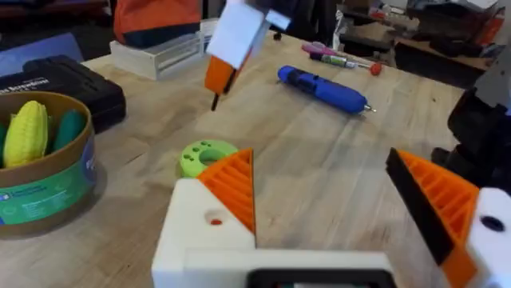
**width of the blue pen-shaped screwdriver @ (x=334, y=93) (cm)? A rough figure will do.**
4 cm.

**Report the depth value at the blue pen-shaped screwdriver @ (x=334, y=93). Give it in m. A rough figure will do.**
0.59 m.

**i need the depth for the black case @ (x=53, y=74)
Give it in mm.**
443 mm.

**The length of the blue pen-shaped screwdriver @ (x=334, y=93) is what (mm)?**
221 mm.

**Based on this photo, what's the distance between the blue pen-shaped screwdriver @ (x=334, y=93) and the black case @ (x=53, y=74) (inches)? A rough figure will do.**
19 in.

